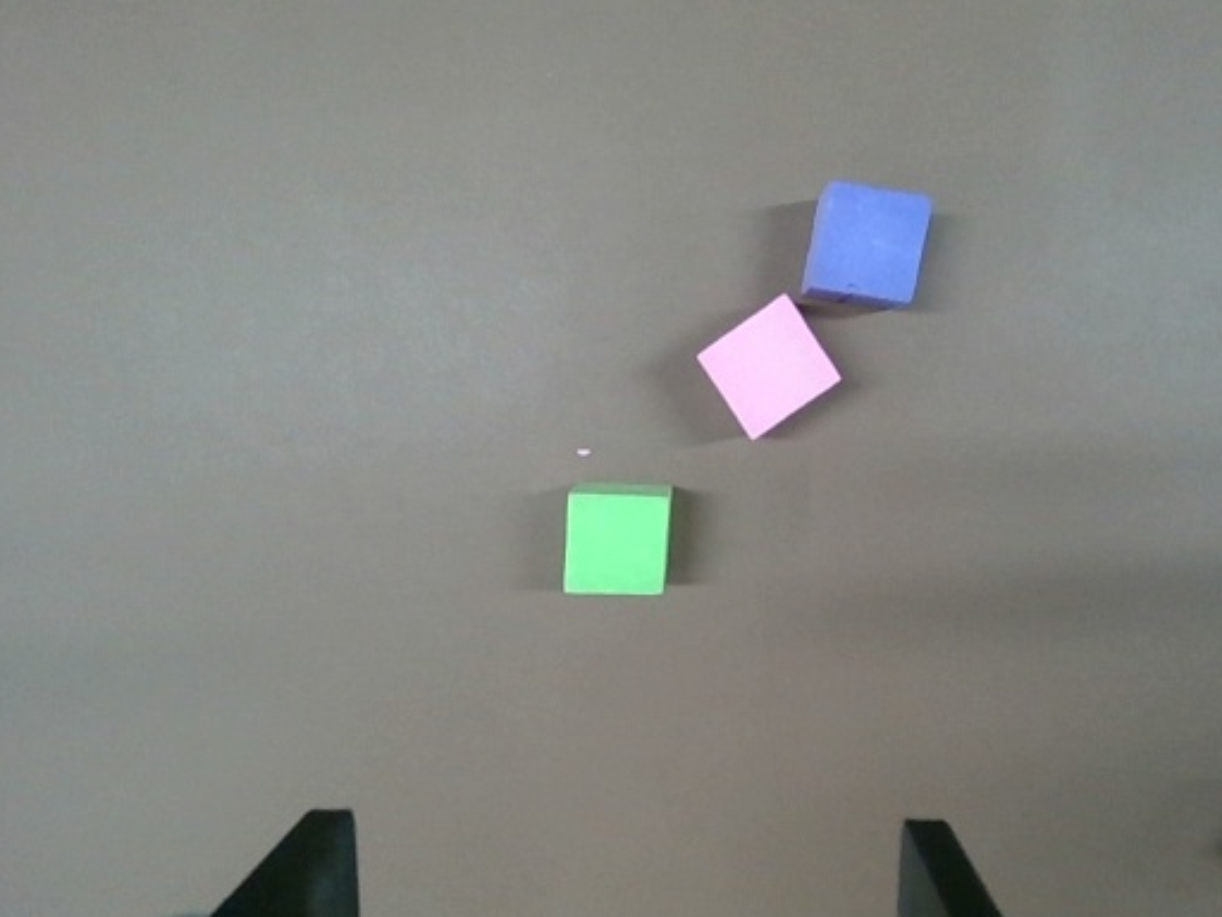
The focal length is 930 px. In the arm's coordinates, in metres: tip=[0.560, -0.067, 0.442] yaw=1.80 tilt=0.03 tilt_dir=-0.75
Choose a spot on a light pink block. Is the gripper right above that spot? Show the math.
Light pink block: at (767, 368)
Spot straight below the gripper: (690, 539)
Error right in the image ≈ 0.046 m
Error up in the image ≈ 0.106 m
Image right, in the arm's axes = (cos(yaw), sin(yaw)) = (cos(1.80), sin(1.80)) = (-0.227, 0.974)
Image up, in the arm's axes = (-sin(yaw), cos(yaw)) = (-0.974, -0.227)
Move = error right × image right + error up × image up = 0.046 × (-0.227, 0.974) + 0.106 × (-0.974, -0.227) = (-0.114, 0.021) m
New position = tip + move = (0.560, -0.067) + (-0.114, 0.021) = (0.446, -0.046) m
Distance to move = √((-0.114)² + 0.021²) = 0.116 m
Lined up (within 0.02 m)? 0.116 ≥ 0.02, so no
